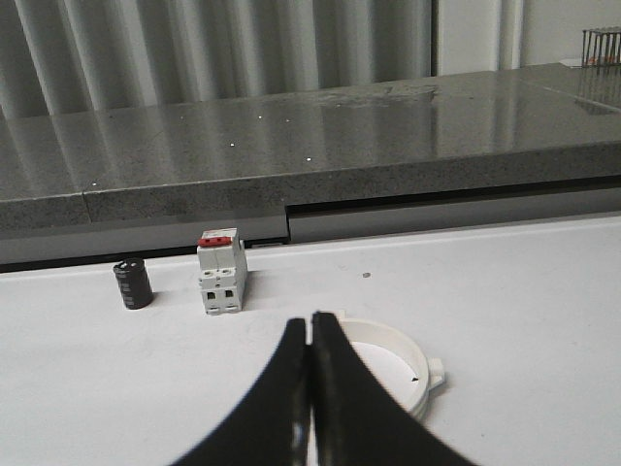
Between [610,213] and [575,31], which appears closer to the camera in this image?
[610,213]

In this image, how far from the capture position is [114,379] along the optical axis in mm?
405

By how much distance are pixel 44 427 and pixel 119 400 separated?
55mm

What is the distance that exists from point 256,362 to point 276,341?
3.0 cm

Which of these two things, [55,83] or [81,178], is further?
[55,83]

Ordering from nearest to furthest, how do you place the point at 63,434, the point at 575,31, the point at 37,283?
the point at 63,434 → the point at 37,283 → the point at 575,31

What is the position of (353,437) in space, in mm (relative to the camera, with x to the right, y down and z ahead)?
(6, 30, 66)

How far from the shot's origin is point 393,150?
0.587 meters

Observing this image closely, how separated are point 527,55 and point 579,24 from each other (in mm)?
122

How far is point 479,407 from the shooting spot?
0.340 meters

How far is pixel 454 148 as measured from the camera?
1.882ft

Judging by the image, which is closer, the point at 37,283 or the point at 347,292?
the point at 347,292

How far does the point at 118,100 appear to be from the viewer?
3.653 feet

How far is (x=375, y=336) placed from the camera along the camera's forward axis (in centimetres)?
40.6

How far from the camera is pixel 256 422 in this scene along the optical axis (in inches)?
2.79

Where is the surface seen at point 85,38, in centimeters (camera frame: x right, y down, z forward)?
(-47.8, -39.6, 104.1)

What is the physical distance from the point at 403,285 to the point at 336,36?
29.23 inches

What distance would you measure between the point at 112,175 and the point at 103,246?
0.090m

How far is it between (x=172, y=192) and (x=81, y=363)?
0.207m

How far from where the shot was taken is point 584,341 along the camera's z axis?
39.0 cm

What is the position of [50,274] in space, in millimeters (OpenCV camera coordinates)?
(-315, 64, 592)

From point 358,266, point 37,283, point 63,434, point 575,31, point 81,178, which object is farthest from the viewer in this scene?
point 575,31

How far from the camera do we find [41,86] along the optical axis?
1090 millimetres
